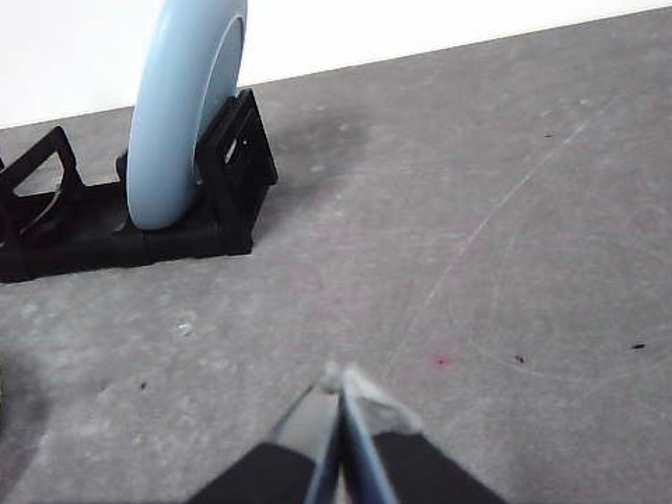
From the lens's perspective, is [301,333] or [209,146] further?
[209,146]

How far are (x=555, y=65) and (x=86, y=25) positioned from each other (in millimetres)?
529

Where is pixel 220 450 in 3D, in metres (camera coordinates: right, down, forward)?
(-0.053, 0.091, 0.289)

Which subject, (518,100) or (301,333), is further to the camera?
(518,100)

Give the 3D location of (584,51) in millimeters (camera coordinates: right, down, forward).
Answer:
(244, -198, 624)

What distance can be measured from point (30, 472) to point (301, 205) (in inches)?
10.13

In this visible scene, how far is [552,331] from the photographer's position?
0.307m

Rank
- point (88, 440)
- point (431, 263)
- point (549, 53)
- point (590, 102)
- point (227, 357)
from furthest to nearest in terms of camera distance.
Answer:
1. point (549, 53)
2. point (590, 102)
3. point (431, 263)
4. point (227, 357)
5. point (88, 440)

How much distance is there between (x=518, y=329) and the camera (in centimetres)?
31.3

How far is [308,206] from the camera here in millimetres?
477

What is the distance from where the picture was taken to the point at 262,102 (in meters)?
0.705

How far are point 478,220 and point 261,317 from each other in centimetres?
15.2

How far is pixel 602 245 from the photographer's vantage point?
35.5cm

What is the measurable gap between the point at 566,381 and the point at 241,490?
0.752ft

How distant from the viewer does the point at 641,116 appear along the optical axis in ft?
1.570

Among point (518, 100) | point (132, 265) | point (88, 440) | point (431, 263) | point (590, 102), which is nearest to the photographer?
point (88, 440)

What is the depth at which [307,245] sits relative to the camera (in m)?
0.428

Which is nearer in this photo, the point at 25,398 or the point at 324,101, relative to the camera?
the point at 25,398

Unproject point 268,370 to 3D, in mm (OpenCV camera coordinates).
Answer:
(-35, 62, 328)

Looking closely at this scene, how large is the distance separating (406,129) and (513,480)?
1.226ft

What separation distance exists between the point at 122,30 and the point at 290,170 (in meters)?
0.354

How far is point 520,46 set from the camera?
2.233 feet

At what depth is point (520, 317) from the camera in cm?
32.0
